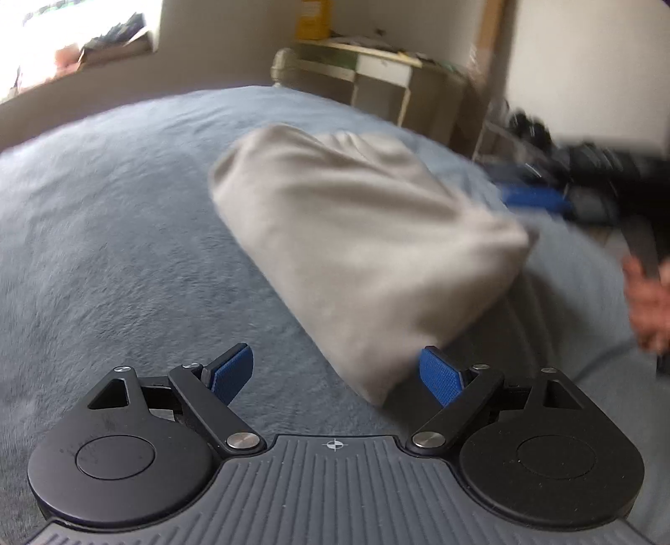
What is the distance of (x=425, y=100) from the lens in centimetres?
113.2

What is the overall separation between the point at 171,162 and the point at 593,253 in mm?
699

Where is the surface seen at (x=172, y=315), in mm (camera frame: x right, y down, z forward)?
(-116, 28, 195)

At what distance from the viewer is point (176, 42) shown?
3.223 ft

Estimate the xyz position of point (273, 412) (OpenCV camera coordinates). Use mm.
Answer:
(-36, 77, 161)

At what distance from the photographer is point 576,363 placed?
0.226 meters

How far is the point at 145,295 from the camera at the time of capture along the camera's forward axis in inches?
7.97

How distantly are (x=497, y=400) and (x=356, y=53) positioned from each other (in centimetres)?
141.6

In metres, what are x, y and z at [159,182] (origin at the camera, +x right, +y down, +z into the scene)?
(-0.218, -0.115, 0.325)

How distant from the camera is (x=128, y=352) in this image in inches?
6.54

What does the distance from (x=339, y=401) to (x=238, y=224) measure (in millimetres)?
141

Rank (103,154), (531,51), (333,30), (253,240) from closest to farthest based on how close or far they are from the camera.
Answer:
(253,240) < (103,154) < (531,51) < (333,30)

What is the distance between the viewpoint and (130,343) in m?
0.171

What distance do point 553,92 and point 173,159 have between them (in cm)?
140.6

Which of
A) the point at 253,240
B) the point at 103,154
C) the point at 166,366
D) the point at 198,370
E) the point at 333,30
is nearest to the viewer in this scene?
the point at 198,370

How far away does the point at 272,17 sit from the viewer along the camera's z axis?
113.6 centimetres

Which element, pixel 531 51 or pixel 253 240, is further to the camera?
pixel 531 51

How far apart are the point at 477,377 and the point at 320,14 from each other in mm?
1650

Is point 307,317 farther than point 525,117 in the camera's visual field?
No

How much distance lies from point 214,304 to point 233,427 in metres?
0.160

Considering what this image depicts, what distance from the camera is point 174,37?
0.958m

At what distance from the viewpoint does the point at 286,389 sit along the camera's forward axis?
0.174 m
